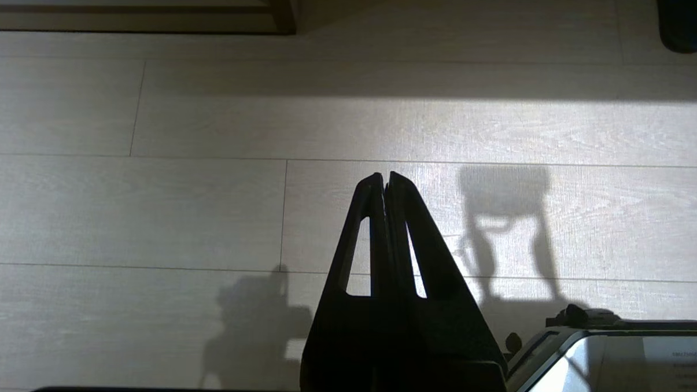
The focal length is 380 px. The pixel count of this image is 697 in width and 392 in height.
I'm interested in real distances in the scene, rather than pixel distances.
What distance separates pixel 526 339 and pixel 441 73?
48.0 cm

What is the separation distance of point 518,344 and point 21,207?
889 mm

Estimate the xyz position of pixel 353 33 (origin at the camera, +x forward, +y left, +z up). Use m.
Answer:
(0.716, -0.010, 0.308)

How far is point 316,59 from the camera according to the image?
2.327ft

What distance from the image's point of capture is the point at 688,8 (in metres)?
0.682

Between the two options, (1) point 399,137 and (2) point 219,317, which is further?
(1) point 399,137

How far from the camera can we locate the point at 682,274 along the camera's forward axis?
60.8 cm

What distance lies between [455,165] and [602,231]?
10.55 inches

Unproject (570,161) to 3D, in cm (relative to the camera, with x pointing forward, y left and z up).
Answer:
(65.3, -38.8, 6.1)

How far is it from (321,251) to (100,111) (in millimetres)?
491

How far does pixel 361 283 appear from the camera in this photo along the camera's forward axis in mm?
620

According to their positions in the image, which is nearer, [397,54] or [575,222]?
[575,222]

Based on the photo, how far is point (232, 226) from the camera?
2.141 ft

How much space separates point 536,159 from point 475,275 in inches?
9.12

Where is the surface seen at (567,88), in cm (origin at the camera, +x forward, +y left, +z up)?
(67.9, -39.7, 19.6)

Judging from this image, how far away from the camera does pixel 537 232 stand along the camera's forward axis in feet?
2.072

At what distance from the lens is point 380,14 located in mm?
722

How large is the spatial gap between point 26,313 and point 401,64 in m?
0.786

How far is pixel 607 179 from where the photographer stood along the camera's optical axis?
0.644m

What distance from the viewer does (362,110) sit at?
27.02 inches

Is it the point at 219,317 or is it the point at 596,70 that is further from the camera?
the point at 596,70
